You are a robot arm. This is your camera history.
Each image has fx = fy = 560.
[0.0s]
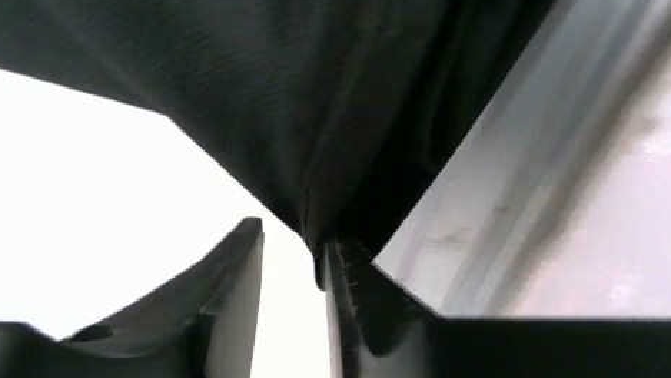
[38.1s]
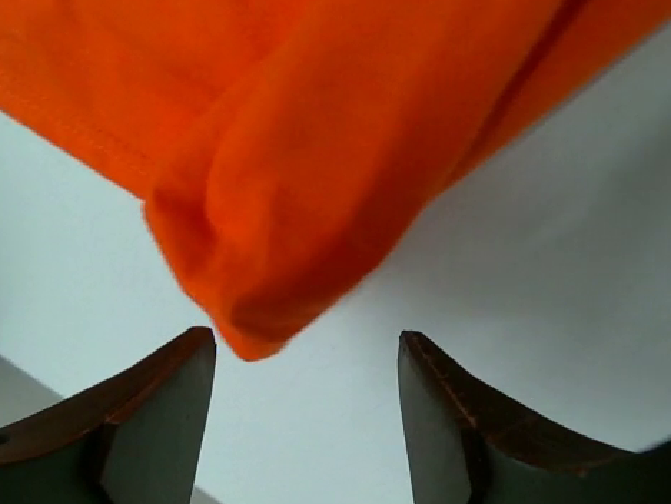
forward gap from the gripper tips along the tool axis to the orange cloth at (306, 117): 33 mm
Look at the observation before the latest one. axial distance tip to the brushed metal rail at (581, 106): 15 mm
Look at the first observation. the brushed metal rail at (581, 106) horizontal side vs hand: right
